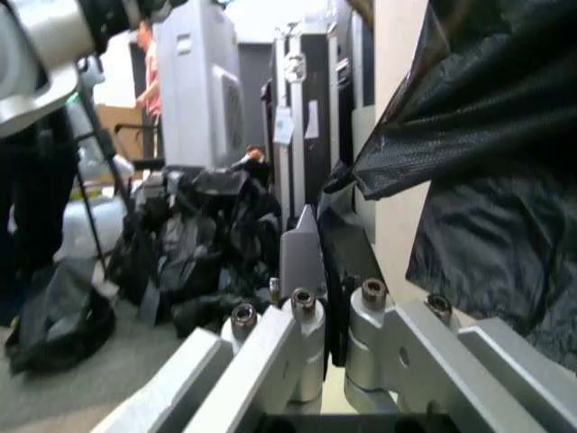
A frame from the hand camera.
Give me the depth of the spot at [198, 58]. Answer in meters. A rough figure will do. 1.48 m.
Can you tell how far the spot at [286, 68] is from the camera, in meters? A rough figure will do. 1.11 m.
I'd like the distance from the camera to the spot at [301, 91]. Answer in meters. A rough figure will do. 1.12 m.
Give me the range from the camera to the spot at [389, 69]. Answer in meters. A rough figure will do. 0.66 m.
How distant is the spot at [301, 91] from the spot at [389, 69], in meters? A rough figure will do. 0.50 m.
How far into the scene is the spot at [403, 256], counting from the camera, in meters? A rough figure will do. 0.66 m.
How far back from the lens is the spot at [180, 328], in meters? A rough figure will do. 0.85 m.
